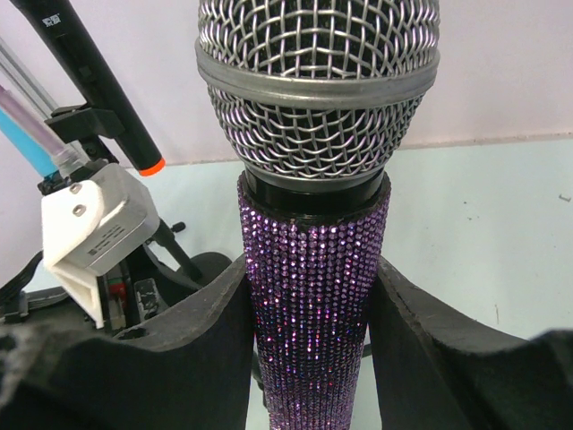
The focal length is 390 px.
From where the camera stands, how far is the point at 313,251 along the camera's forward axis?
0.09 m

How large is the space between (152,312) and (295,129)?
172 millimetres

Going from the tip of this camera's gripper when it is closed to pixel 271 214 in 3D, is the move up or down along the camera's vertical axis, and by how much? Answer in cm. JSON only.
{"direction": "up", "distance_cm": 1.8}

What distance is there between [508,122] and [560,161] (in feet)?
0.35

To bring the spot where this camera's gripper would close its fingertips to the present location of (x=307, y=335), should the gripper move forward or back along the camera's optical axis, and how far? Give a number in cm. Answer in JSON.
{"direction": "back", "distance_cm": 4.0}

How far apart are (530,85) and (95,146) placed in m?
0.60

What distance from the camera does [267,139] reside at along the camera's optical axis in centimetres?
7.4

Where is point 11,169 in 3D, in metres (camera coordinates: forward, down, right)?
(0.841, -0.095, -0.573)

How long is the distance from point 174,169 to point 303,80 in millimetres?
860

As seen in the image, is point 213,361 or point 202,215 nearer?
point 213,361

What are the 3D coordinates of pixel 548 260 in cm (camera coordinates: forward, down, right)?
(44.8, 5.5, 32.2)

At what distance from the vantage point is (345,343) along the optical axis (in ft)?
0.38

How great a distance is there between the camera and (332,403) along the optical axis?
0.13 m

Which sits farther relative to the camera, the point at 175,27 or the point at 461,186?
the point at 175,27

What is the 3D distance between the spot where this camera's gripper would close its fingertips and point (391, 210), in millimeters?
465

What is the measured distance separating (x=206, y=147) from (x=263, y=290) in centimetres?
78.8

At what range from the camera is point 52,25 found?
0.34 m

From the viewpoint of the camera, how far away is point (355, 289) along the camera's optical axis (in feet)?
0.34

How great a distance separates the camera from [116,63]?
754mm

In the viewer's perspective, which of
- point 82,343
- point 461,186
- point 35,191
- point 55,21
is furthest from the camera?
point 35,191

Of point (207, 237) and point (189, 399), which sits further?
point (207, 237)

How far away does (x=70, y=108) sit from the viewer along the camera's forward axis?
16.06 inches

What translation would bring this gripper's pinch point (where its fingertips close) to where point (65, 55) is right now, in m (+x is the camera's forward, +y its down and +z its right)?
(0.205, -0.159, -0.205)

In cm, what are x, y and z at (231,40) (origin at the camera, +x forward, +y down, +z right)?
(6.8, -3.0, -0.9)

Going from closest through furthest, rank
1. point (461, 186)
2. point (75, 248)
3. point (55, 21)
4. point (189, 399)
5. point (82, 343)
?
1. point (82, 343)
2. point (189, 399)
3. point (75, 248)
4. point (55, 21)
5. point (461, 186)

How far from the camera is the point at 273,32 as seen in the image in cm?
6.3

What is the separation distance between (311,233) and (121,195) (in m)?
0.13
